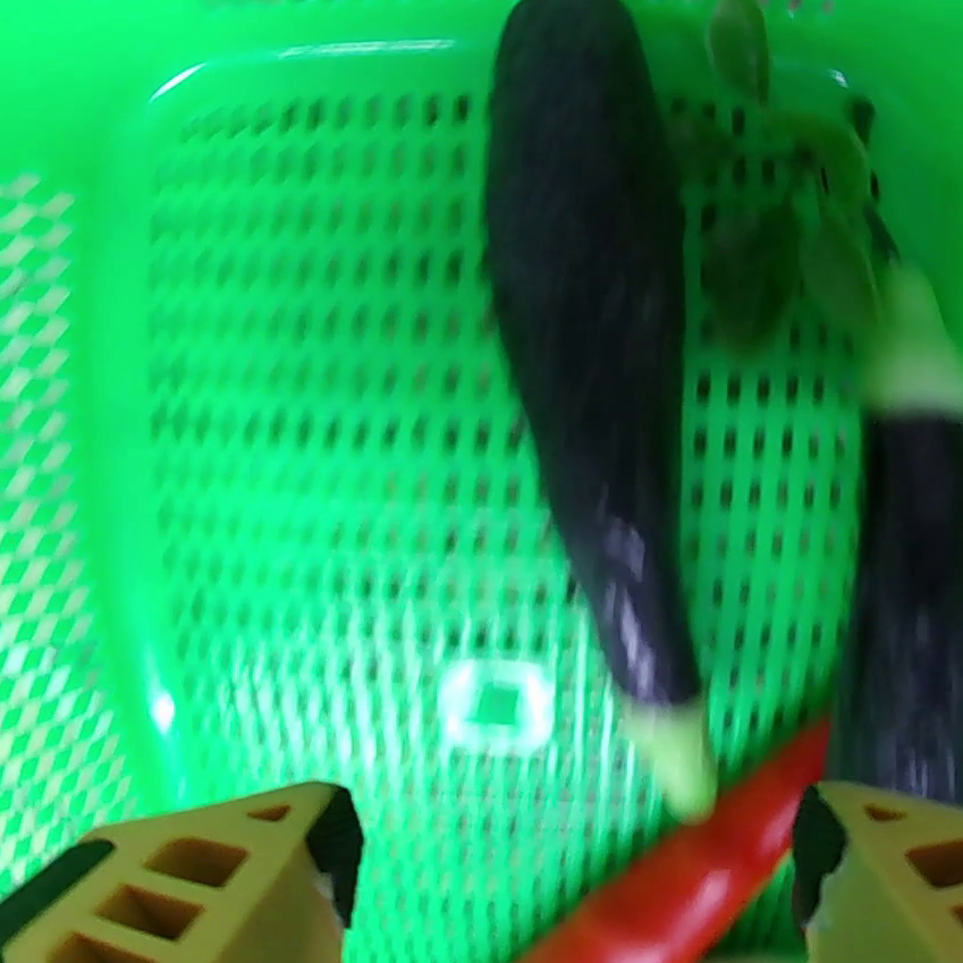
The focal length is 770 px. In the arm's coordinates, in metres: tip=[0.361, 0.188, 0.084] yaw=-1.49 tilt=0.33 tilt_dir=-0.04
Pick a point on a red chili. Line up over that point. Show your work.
Red chili: pixel (711, 860)
Where the gripper would land: (587, 631)
Gap right in the image ≈ 0.030 m
Gap up in the image ≈ -0.075 m
Image right, in the arm's axes = (cos(yaw), sin(yaw)) = (cos(-1.49), sin(-1.49)) = (0.081, -0.997)
Image up, in the arm's axes = (-sin(yaw), cos(yaw)) = (0.997, 0.081)
Move = gap right × image right + gap up × image up = 0.030 × (0.081, -0.997) + (-0.075) × (0.997, 0.081) = (-0.072, -0.036) m
Goal = tip + move = (0.361, 0.188) + (-0.072, -0.036) = (0.289, 0.152) m
Distance to move = √((-0.072)² + (-0.036)²) = 0.080 m
Lined up before the move (within 0.02 m)? 0.080 ≥ 0.02, so no
